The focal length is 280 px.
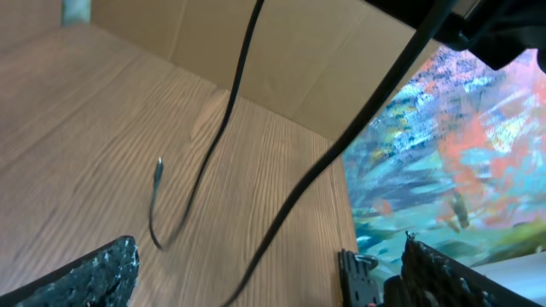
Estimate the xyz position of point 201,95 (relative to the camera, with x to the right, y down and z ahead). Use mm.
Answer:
(-189, -154, 727)

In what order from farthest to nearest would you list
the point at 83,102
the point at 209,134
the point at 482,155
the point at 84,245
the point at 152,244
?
the point at 482,155
the point at 209,134
the point at 83,102
the point at 152,244
the point at 84,245

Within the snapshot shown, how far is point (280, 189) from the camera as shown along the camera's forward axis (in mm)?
623

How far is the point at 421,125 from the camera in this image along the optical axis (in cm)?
85.5

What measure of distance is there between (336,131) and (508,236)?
936 millimetres

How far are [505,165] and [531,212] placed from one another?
305 mm

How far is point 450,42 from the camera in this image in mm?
107

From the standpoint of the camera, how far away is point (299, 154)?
2.479 ft

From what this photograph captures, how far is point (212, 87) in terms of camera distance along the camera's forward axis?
776mm

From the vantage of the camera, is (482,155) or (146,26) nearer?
(146,26)

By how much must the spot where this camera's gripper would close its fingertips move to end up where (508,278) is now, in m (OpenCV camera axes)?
(0.271, 0.110, 0.221)

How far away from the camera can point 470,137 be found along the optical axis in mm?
870

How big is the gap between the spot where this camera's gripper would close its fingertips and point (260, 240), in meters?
0.431

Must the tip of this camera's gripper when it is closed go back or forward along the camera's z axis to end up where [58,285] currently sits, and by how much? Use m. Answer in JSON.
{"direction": "back", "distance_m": 0.034}

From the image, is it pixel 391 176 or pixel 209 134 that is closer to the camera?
pixel 209 134

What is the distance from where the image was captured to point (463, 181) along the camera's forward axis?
3.235 feet

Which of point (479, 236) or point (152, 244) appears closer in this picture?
point (152, 244)

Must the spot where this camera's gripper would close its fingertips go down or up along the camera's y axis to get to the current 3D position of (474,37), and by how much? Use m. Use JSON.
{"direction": "up", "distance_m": 0.078}

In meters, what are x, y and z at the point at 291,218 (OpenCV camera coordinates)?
(0.036, 0.136, 0.580)

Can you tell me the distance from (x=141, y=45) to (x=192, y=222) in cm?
53.7

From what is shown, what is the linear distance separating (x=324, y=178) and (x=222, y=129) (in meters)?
0.294

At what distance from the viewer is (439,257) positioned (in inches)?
3.02

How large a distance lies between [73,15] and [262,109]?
524 millimetres

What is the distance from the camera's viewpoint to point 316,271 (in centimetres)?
52.0

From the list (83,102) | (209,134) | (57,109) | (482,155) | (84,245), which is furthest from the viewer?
(482,155)

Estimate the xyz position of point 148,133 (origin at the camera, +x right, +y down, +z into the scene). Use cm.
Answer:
(-25.1, -4.1, 55.2)

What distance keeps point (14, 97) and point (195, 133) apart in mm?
310
